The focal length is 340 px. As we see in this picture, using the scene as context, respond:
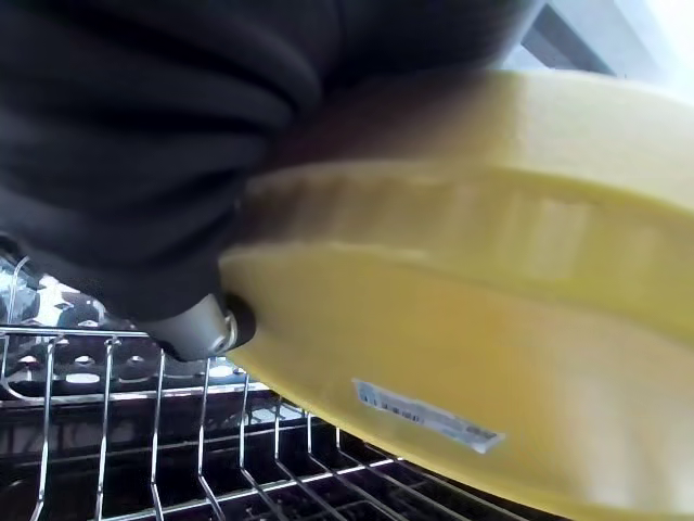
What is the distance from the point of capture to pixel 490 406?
0.11 metres

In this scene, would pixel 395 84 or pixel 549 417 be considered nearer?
pixel 395 84

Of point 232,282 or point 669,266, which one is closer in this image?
point 669,266

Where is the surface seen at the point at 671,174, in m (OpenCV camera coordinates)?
(0.054, -0.016, 0.053)

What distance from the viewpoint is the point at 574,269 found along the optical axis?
0.215ft

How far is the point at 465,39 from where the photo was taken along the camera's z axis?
0.06m

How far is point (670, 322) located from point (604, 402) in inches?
1.12

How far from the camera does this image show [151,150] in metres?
0.05

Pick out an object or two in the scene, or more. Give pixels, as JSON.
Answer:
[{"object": "glossy yellow round bowl", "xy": [510, 358]}, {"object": "wire dishwasher rack", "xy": [129, 433]}]

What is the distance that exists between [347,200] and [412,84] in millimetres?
29

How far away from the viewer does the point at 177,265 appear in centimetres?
7.1

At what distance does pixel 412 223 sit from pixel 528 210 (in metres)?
0.02

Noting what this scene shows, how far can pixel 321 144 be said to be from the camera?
74 millimetres

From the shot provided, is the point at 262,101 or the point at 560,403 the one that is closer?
the point at 262,101

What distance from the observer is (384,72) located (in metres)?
0.07

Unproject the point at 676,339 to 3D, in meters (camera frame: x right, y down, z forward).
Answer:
(0.065, 0.012, 0.064)

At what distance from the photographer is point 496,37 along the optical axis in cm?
6.2

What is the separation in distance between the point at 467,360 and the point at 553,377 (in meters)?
0.02
